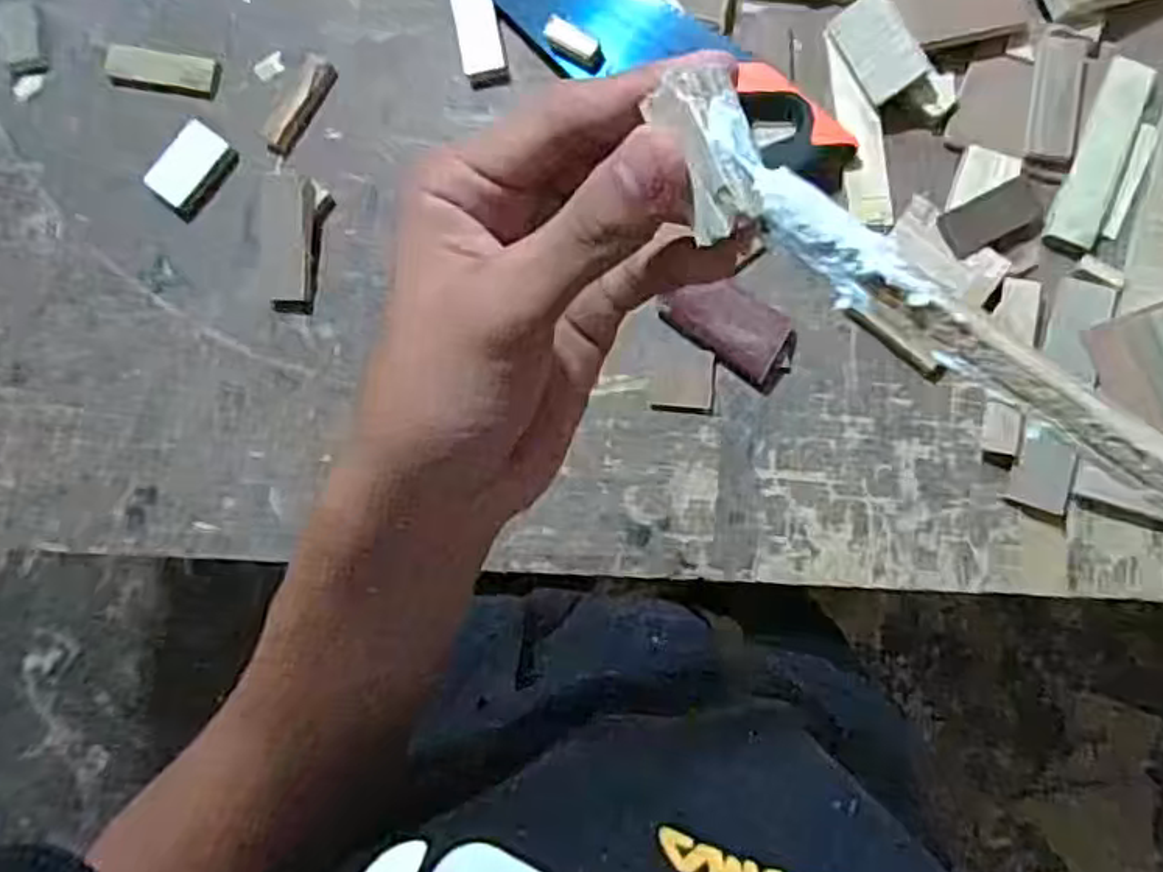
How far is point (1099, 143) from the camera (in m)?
0.693
